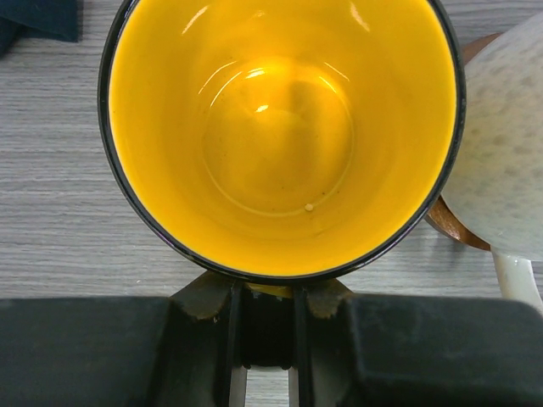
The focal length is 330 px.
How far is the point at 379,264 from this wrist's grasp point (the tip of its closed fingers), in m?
0.069

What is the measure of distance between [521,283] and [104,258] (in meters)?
0.204

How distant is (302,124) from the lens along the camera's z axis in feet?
0.448

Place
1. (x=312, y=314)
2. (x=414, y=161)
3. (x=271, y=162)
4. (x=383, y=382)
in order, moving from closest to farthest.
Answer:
(x=383, y=382) < (x=312, y=314) < (x=414, y=161) < (x=271, y=162)

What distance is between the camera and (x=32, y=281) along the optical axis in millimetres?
184

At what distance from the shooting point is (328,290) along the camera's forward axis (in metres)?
0.085

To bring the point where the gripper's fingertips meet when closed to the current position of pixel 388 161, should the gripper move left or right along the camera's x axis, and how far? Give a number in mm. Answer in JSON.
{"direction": "right", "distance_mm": 40}

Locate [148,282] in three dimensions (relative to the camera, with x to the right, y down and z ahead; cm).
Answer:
(-6.8, 4.3, 18.3)

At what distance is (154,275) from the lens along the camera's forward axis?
0.598 ft

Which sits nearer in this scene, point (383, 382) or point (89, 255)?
point (383, 382)

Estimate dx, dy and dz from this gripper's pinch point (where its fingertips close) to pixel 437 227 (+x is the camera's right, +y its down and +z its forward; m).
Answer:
(0.088, -0.005, 0.022)

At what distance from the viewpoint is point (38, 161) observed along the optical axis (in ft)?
0.589

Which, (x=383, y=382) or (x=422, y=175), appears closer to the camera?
(x=383, y=382)

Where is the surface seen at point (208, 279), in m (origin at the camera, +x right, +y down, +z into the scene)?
(-0.018, 0.021, 0.094)

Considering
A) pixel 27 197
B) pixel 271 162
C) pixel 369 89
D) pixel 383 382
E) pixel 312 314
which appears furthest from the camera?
pixel 27 197

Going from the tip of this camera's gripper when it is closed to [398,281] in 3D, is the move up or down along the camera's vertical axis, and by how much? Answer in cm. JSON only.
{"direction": "down", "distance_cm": 2.4}

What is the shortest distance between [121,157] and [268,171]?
0.065m

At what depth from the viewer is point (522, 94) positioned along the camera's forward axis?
0.094 m

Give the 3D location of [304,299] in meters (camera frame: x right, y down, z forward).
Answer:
(0.008, 0.023, 0.081)

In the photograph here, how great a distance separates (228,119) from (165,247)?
8.5 cm

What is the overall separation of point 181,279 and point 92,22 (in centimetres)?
14.5

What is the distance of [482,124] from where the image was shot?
0.107 metres

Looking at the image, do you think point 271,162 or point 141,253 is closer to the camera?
point 271,162

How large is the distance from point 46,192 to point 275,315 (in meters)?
0.156

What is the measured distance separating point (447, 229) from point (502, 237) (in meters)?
0.047

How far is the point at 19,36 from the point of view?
6.91 inches

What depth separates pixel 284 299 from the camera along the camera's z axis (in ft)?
0.306
